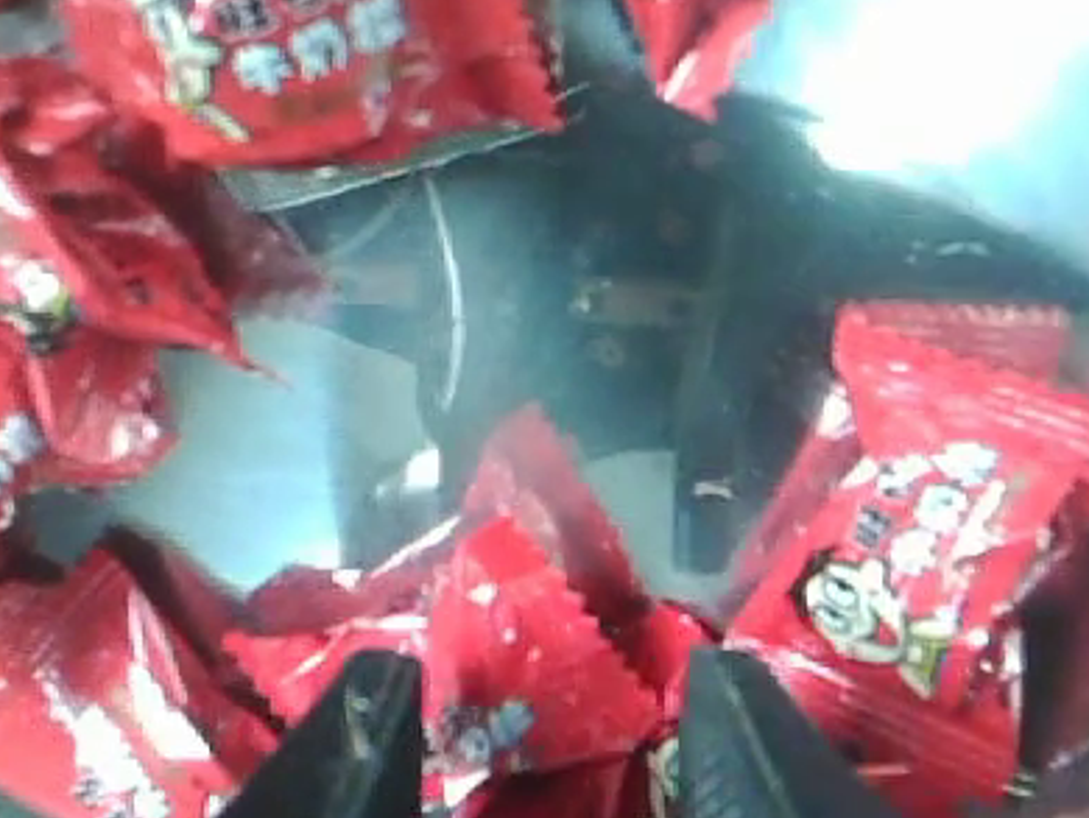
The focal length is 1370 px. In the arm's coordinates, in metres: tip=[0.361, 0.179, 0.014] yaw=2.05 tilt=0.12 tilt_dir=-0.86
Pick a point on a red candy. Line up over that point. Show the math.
Red candy: pixel (364, 32)
Where the gripper would land: (564, 698)
Error right in the picture ~ -0.017 m
Error up in the picture ~ 0.060 m
Picture right, in the arm's axes = (cos(yaw), sin(yaw)) = (cos(2.05), sin(2.05)) = (-0.461, 0.887)
Picture up, in the arm's axes = (-sin(yaw), cos(yaw)) = (-0.887, -0.461)
Move = error right * picture right + error up * picture up = -0.017 * (-0.461, 0.887) + 0.060 * (-0.887, -0.461) = (-0.045, -0.043) m
Goal = tip + move = (0.361, 0.179) + (-0.045, -0.043) = (0.316, 0.136) m
Distance to move = sqrt((-0.045)**2 + (-0.043)**2) = 0.062 m
Lined up before moving (within 0.02 m)? 0.062 >= 0.02, so no
